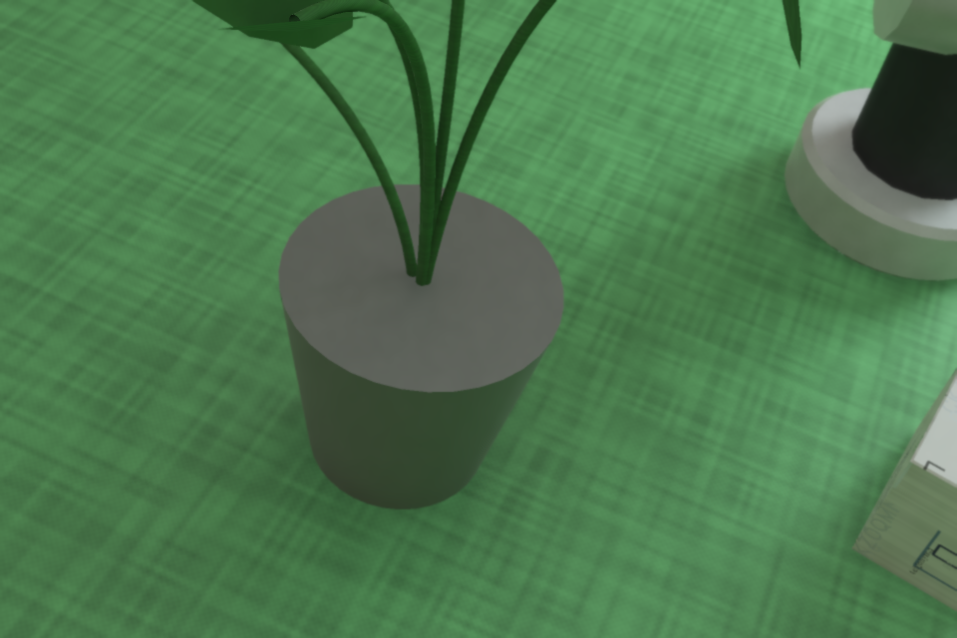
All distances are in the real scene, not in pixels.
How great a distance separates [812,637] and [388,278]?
8.33 inches

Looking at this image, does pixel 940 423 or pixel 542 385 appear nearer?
pixel 940 423

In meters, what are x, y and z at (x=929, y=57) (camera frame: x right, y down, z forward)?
(0.204, -0.118, 0.576)

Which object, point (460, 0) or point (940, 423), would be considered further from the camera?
point (940, 423)

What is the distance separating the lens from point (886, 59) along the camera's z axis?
2.008 ft

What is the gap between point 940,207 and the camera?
61.6 cm

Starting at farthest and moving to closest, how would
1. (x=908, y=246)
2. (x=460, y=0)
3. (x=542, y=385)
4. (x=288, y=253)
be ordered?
(x=908, y=246), (x=542, y=385), (x=288, y=253), (x=460, y=0)

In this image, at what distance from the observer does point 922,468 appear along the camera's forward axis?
468 mm

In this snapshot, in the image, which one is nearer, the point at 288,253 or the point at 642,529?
the point at 288,253

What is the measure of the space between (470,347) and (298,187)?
20.8 centimetres

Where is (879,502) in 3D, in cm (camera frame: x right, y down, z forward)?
(16.0, 7.3, 50.8)

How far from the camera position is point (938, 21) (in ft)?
1.780

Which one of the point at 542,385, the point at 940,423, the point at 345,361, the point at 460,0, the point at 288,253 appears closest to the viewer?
the point at 460,0

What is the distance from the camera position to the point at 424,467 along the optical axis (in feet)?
1.527

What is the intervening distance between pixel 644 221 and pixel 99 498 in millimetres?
295

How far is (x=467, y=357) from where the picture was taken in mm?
431

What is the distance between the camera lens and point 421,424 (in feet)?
1.432

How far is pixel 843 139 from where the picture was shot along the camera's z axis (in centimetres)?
64.2

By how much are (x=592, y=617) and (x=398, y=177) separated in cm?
24.9

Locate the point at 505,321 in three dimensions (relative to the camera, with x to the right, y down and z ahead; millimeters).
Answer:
(10, 1, 445)

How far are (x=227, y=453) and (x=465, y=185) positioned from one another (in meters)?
0.197

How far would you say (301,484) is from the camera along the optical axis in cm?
49.6

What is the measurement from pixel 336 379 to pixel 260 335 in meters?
0.125
